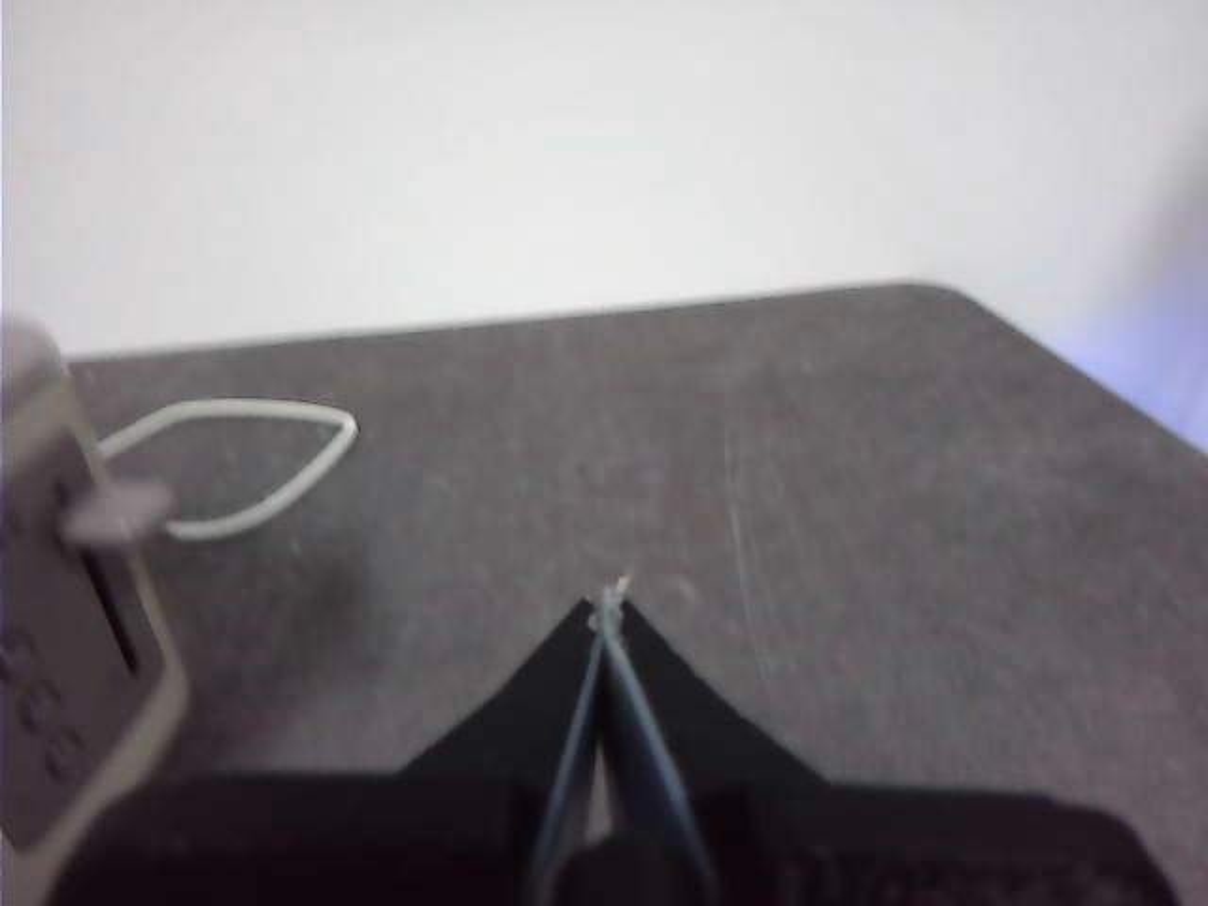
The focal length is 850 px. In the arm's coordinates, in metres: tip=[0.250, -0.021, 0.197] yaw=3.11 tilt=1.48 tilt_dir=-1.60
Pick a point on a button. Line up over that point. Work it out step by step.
Button: at (40, 703)
Going straight down, the gripper lands: below the picture
Error right in the picture: about -0.174 m
Error up in the picture: about 0.086 m
Picture right, in the arm's axes = (cos(yaw), sin(yaw)) = (cos(3.11), sin(3.11)) = (-1.000, 0.032)
Picture up, in the arm's axes = (-sin(yaw), cos(yaw)) = (-0.032, -1.000)
Move = error right * picture right + error up * picture up = -0.174 * (-1.000, 0.032) + 0.086 * (-0.032, -1.000) = (0.171, -0.092) m
Goal = tip + move = (0.250, -0.021) + (0.171, -0.092) = (0.421, -0.113) m
Distance to move = sqrt(0.171^2 + (-0.092)^2) = 0.194 m
Lined up before the move (within 0.02 m)? 0.194 >= 0.02, so no
